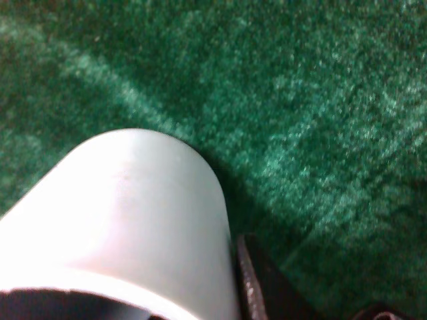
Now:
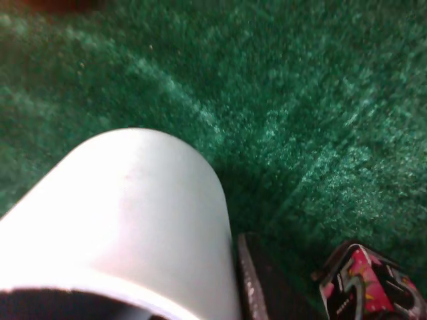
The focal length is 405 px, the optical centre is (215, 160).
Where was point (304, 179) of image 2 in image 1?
[319, 226]
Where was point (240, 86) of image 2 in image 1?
[231, 98]
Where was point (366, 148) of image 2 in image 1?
[408, 188]
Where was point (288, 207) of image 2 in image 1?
[295, 261]
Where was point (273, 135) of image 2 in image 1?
[277, 166]
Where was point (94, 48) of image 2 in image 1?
[12, 38]
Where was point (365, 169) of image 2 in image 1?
[404, 216]
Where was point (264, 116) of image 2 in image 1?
[265, 141]
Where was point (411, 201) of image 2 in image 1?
out of view
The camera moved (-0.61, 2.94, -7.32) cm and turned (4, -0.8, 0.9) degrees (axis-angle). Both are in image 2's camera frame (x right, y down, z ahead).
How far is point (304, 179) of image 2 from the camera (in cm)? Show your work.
Match in image 1: (319, 226)
Lens distortion: small
With the camera's turn undone = (319, 226) rotated by (-4, 0.8, -0.9) degrees = (328, 254)
Parallax in y = 254 − 179 = 75 px
Pixels from centre = 254 − 160 = 94 px
Depth = (focal length × move down − pixels from centre × move ahead) ÷ parallax = (405 × 2.94 − 94 × (-7.32)) ÷ 75 = (1190.7 − (-688.08)) ÷ 75 = 1878.78 ÷ 75 = 25.1 cm
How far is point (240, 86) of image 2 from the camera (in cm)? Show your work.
Match in image 1: (231, 98)
Lens distortion: small
With the camera's turn undone = (231, 98) rotated by (-4, 0.8, -0.9) degrees = (236, 126)
Parallax in y = 126 − 86 = 40 px
Pixels from centre = 126 − 160 = -34 px
Depth = (focal length × move down − pixels from centre × move ahead) ÷ parallax = (405 × 2.94 − (-34) × (-7.32)) ÷ 40 = (1190.7 − 248.88) ÷ 40 = 941.82 ÷ 40 = 23.5 cm
